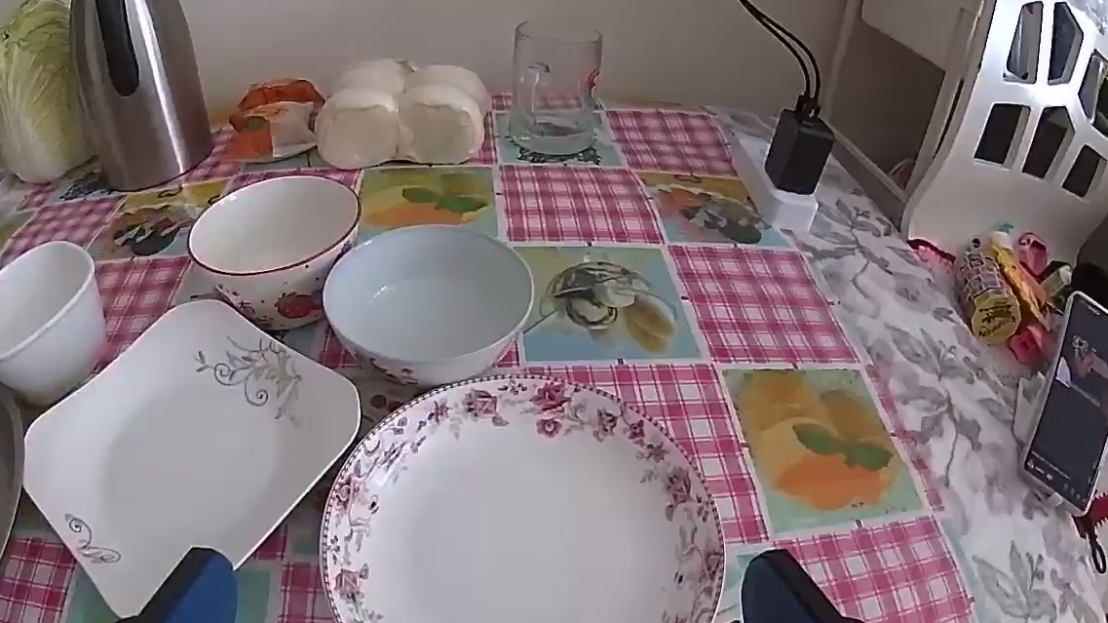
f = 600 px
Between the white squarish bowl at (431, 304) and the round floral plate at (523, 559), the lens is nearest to the round floral plate.
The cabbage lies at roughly 16.0 inches from the camera.
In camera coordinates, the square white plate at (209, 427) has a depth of 12.5 inches.
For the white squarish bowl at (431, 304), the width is 4.4 inches.
